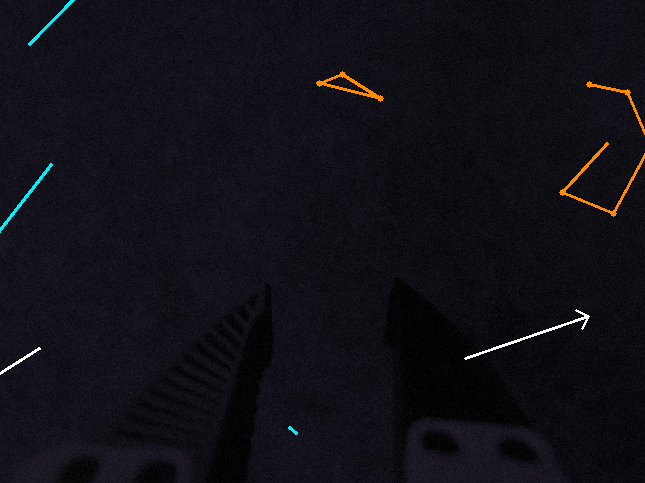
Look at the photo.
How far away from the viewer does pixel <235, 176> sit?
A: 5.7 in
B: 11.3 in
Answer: A
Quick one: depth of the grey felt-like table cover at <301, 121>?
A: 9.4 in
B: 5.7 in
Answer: B
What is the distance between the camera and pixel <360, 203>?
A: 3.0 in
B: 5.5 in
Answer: B
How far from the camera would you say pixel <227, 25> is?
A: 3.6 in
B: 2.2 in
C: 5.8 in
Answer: C
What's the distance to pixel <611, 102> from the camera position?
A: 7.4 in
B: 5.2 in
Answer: B
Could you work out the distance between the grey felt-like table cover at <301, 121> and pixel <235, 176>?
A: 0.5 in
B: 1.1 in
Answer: B
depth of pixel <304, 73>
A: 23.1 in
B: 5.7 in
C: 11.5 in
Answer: B
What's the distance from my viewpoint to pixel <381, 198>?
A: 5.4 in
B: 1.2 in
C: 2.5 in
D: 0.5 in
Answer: A
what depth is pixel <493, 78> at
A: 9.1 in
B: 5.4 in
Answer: B
